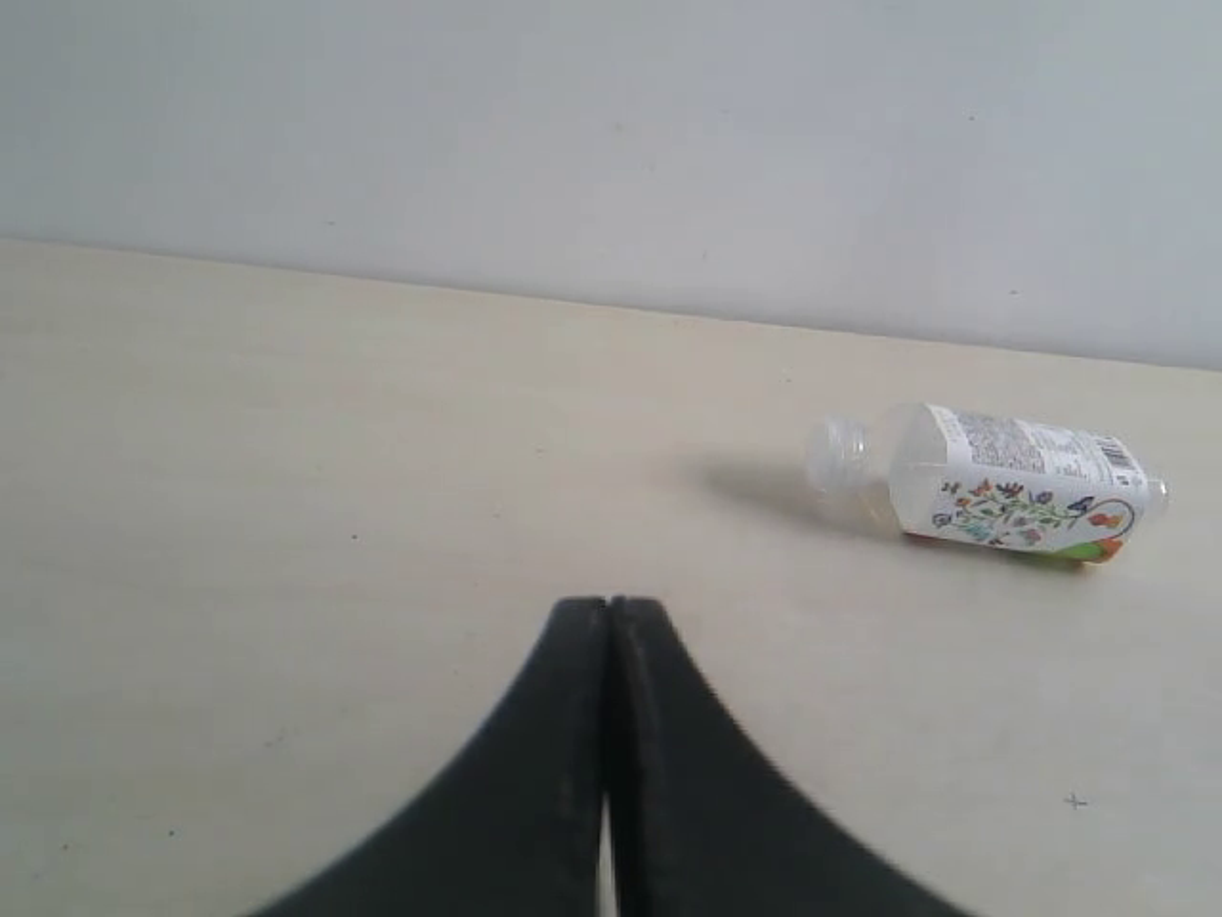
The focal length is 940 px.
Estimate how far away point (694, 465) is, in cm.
52.9
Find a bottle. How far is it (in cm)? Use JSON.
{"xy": [940, 472], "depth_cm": 47.9}
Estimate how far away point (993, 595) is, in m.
0.492
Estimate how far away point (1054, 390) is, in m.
0.697
